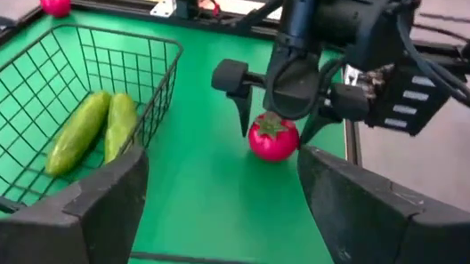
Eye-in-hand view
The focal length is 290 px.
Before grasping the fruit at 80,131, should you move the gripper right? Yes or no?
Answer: no
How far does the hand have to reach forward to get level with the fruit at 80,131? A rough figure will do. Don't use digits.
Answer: twenty-eight centimetres
